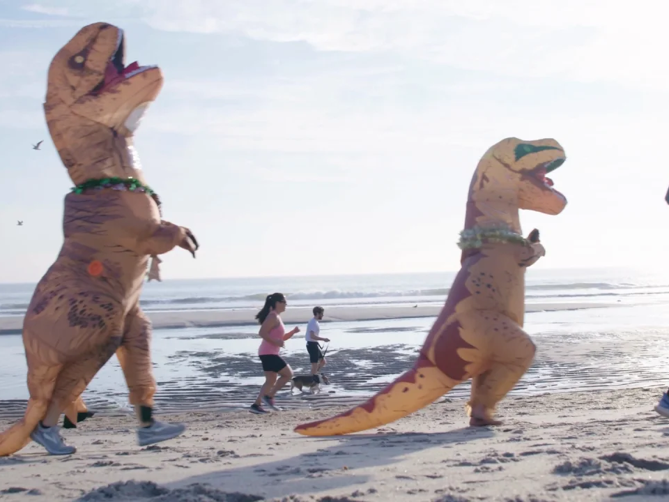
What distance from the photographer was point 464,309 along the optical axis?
16.7 feet

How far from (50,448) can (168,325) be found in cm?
1926

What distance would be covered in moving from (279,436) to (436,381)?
3.85 feet

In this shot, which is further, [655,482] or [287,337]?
[287,337]

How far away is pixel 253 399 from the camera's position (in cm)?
910

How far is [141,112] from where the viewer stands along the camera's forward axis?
4857mm

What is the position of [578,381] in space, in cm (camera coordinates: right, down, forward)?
(292, 156, 939)

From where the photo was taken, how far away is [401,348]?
14.4 metres

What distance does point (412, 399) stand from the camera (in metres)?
5.01

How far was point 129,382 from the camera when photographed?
4.77 metres

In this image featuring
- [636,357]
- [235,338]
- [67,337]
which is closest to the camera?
[67,337]

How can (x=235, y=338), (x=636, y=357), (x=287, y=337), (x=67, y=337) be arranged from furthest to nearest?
(x=235, y=338)
(x=636, y=357)
(x=287, y=337)
(x=67, y=337)

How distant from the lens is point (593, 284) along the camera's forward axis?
178 feet

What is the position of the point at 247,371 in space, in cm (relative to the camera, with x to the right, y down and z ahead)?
(-126, 176, 1152)

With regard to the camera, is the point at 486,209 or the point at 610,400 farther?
the point at 610,400

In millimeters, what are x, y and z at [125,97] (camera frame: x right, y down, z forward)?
(-1242, -907, 4710)

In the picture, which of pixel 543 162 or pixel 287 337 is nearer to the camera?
pixel 543 162

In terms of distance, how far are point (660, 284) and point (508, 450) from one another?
55.7 meters

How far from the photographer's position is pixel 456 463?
12.5 ft

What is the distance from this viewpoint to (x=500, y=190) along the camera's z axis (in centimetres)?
546

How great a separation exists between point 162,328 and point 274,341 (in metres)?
14.6

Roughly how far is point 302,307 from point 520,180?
29.6m

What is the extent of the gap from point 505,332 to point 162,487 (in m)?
2.44
